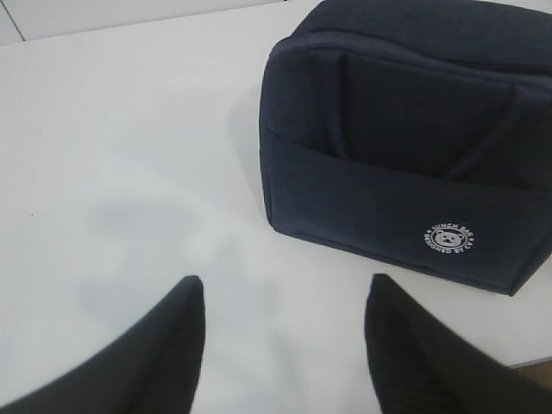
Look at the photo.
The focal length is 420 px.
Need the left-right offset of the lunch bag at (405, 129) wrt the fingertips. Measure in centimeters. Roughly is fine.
8 cm to the right

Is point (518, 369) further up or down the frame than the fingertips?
down

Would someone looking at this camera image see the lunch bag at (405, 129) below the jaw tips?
no

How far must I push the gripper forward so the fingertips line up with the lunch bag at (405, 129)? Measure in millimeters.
165 mm

